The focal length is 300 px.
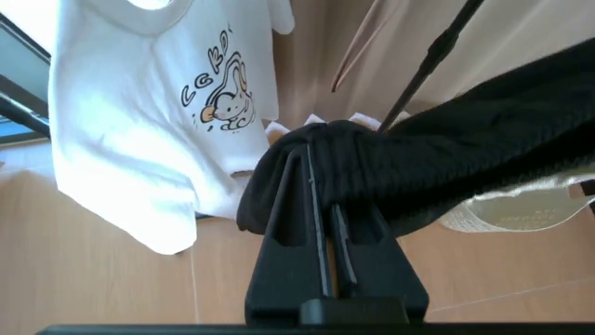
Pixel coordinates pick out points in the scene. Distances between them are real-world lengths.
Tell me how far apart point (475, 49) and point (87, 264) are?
1564mm

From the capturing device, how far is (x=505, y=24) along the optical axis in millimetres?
804

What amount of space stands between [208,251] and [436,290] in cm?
90.6

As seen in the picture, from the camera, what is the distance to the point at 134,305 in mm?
1145

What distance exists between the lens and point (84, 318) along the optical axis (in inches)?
44.00

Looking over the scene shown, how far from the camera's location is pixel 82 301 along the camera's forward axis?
44.93 inches

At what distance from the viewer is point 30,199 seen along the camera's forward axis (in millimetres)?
1250

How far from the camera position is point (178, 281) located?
1176 millimetres

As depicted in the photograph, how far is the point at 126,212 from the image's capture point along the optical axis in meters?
0.349

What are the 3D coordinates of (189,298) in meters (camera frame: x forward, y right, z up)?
(1.159, -0.404, -0.496)

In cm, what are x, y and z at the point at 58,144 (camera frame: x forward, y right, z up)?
(23.8, -18.6, 1.9)

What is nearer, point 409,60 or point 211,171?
point 211,171

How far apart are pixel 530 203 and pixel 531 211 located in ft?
0.141

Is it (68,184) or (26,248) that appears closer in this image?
(68,184)

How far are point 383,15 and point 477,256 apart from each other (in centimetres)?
102.5

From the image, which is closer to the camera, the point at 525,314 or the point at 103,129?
the point at 103,129

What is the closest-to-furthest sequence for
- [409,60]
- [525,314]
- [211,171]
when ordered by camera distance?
[211,171], [409,60], [525,314]

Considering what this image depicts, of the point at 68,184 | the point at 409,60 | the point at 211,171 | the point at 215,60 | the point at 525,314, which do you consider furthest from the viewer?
the point at 525,314

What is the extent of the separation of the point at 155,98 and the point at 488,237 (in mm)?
1364

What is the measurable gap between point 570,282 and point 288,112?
1.293 m

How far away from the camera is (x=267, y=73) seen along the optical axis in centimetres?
75.6

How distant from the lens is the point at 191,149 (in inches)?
17.04

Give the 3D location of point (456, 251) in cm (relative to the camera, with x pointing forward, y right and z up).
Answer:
(122.6, 65.2, -33.8)
